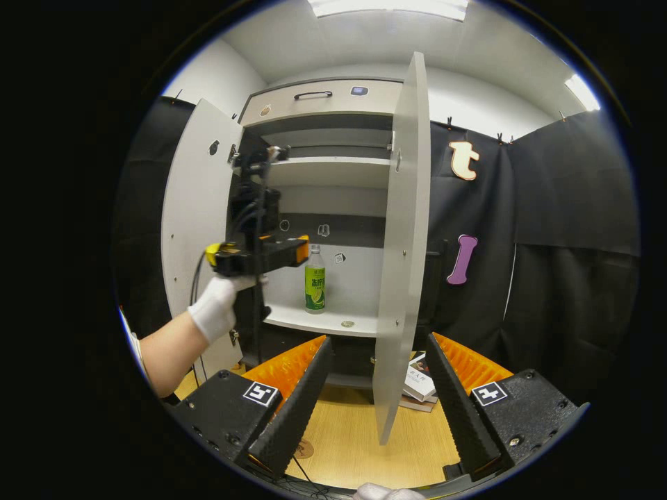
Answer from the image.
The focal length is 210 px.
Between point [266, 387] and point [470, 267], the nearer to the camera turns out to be point [266, 387].
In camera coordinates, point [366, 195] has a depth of 69.4 centimeters.
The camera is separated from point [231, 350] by 51.5 centimeters.
